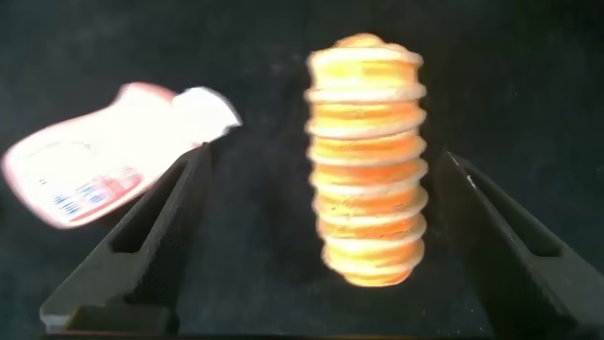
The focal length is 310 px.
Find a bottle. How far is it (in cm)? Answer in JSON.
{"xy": [82, 165], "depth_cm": 14.4}
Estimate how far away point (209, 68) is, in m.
0.162
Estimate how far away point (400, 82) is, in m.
0.134
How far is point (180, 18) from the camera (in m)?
0.151
